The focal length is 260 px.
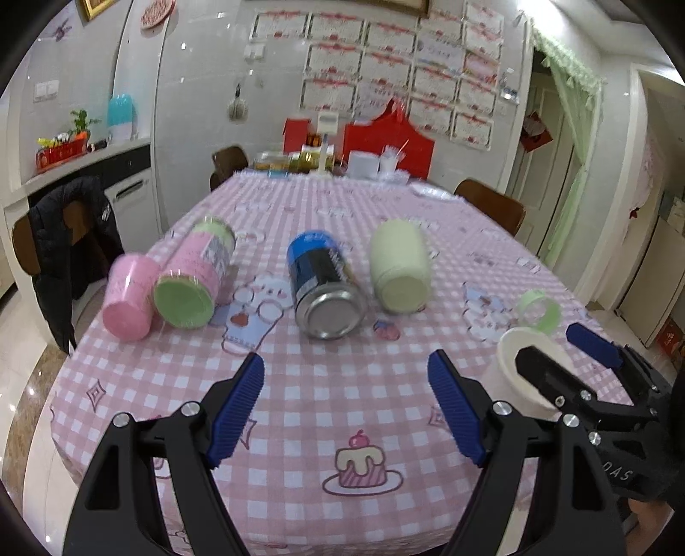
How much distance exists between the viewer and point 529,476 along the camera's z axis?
0.437 feet

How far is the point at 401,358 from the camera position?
241mm

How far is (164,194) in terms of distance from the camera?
1.19 metres

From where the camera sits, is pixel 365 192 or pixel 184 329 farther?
pixel 365 192

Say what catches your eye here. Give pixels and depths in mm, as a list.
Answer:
- pink cup (129,302): 176 mm
- pale green cup (400,272): 259 mm
- green cap (193,280): 199 mm
- tablecloth (326,385): 205 mm

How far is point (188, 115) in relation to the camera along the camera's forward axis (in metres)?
0.97

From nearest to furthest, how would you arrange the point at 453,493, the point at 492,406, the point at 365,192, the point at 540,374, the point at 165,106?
1. the point at 492,406
2. the point at 540,374
3. the point at 453,493
4. the point at 365,192
5. the point at 165,106

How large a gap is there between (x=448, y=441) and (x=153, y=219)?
1.65 meters

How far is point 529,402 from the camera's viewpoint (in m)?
0.11

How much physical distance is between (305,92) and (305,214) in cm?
94.6

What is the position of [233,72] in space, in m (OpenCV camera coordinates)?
(-0.545, -1.051, 0.890)

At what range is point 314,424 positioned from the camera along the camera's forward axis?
17.4 cm

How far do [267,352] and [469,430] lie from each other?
19.0 centimetres

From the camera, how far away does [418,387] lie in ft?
0.70

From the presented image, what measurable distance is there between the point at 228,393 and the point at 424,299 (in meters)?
0.23

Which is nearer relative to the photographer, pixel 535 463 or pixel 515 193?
pixel 535 463

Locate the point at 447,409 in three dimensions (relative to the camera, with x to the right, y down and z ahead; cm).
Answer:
(4.0, 4.8, 8.9)

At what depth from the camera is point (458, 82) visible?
39.53 inches
